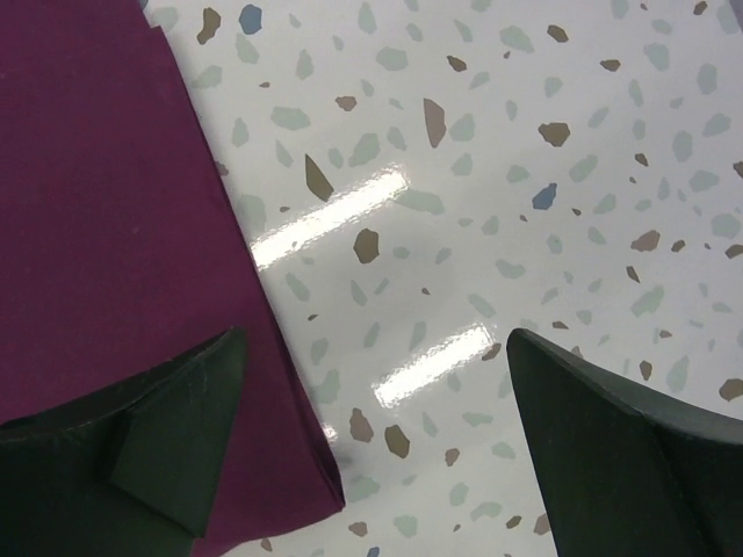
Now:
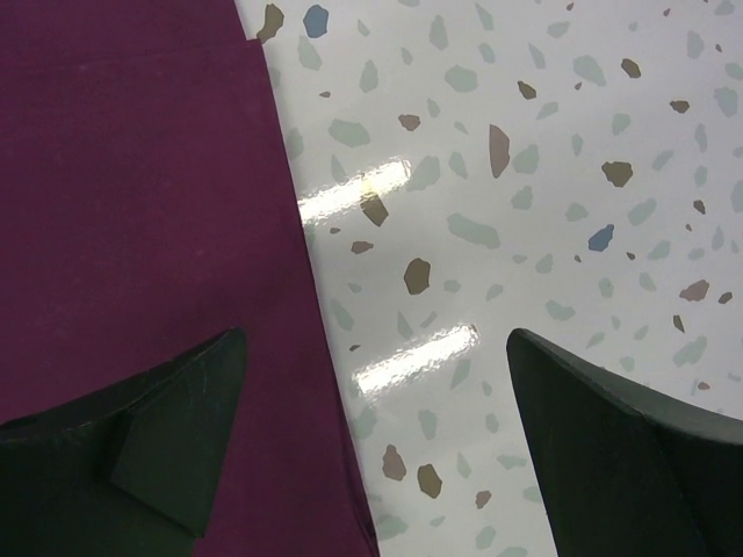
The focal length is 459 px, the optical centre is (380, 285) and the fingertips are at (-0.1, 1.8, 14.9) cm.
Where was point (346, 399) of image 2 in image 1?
[304, 368]
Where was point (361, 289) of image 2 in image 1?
[314, 262]
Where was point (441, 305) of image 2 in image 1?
[392, 271]
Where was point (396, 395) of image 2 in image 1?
[356, 360]
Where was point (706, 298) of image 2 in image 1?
[658, 248]
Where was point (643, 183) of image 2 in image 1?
[582, 141]
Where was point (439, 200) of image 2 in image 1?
[381, 172]
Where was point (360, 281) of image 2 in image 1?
[313, 254]
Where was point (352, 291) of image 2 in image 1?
[306, 265]
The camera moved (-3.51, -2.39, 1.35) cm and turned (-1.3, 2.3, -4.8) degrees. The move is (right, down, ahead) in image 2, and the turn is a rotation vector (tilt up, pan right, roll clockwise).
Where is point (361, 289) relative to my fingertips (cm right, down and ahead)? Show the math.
Match in image 1: (314, 262)
Lens distortion: small
Without the rotation = (314, 262) rotated by (1.3, -2.3, 4.8) degrees = (298, 245)
Parallax in x = 298 - 361 = -63 px
Pixels from centre = 298 - 380 = -82 px
Depth = (focal length * move right - pixels from centre * move ahead) / parallax = (459 * (-3.51) - (-82) * 1.35) / (-63) = (-1611.09 - (-110.7)) / (-63) = -1500.39 / (-63) = 23.8 cm
Right of the camera = (x - centre x) * depth / focal length = (361 - 380) * 23.8 / 459 = -1.0 cm
Down from the camera = (y - centre y) * depth / focal length = (289 - 285) * 23.8 / 459 = 0.2 cm
Offset = (right, down, depth) - fingertips = (-1.0, 0.2, 23.8) - (-0.1, 1.8, 14.9) = (-0.9, -1.6, 8.9) cm
Between the fingers? no
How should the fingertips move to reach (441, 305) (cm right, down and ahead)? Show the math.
Match in image 1: (392, 271)
Lens distortion: small
Without the rotation = (392, 271) rotated by (1.3, -2.3, 4.8) degrees = (375, 261)
Parallax in x = 375 - 441 = -66 px
Pixels from centre = 375 - 380 = -5 px
Depth = (focal length * move right - pixels from centre * move ahead) / parallax = (459 * (-3.51) - (-5) * 1.35) / (-66) = (-1611.09 - (-6.75)) / (-66) = -1604.34 / (-66) = 24.3 cm
Right of the camera = (x - centre x) * depth / focal length = (441 - 380) * 24.3 / 459 = 3.2 cm
Down from the camera = (y - centre y) * depth / focal length = (305 - 285) * 24.3 / 459 = 1.1 cm
Offset = (right, down, depth) - fingertips = (3.2, 1.1, 24.3) - (-0.1, 1.8, 14.9) = (3.3, -0.7, 9.4) cm
Between the fingers? no
